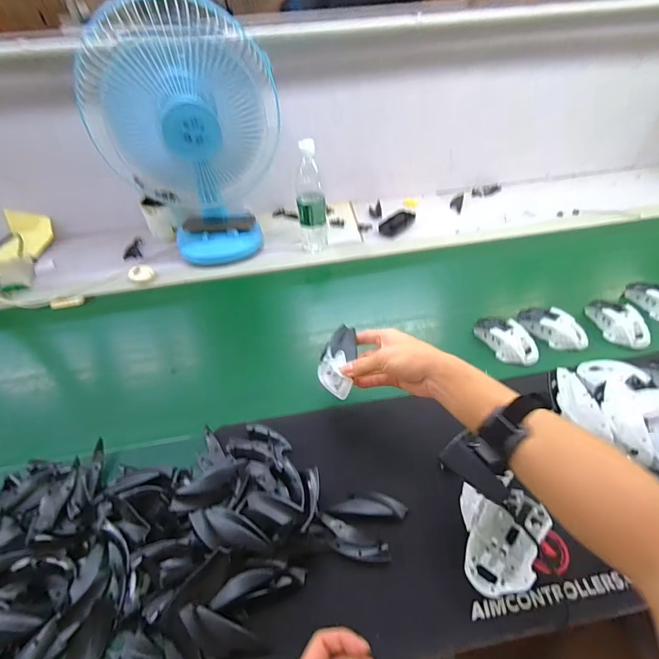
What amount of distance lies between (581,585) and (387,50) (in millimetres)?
1092

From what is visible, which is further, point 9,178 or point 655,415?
point 9,178

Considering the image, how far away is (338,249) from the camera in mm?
919

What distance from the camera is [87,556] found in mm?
419

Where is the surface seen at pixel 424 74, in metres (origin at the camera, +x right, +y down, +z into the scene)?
(0.239, -0.635, 0.953)

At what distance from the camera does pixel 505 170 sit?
1106mm

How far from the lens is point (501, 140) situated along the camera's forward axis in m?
1.044

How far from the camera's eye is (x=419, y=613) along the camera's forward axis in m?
0.387

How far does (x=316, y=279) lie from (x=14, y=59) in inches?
34.09

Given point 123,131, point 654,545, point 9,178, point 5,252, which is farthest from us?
point 5,252

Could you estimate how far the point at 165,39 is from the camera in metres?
0.603

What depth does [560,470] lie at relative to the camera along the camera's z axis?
0.287m

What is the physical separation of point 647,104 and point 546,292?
2.189 ft

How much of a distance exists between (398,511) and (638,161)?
4.402ft

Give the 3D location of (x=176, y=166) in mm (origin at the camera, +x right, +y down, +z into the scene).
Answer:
(-301, -318, 742)

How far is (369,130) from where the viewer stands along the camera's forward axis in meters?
1.052

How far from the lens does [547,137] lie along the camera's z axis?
3.442 ft

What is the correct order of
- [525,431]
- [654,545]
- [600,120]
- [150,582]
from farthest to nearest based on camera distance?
[600,120] > [150,582] > [525,431] > [654,545]

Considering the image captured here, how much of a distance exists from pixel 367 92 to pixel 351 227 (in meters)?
0.357

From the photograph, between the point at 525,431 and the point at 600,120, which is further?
the point at 600,120

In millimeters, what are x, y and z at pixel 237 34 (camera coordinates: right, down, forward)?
(-150, -476, 621)

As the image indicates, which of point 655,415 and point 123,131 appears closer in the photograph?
point 655,415

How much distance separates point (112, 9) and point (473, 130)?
0.857 m
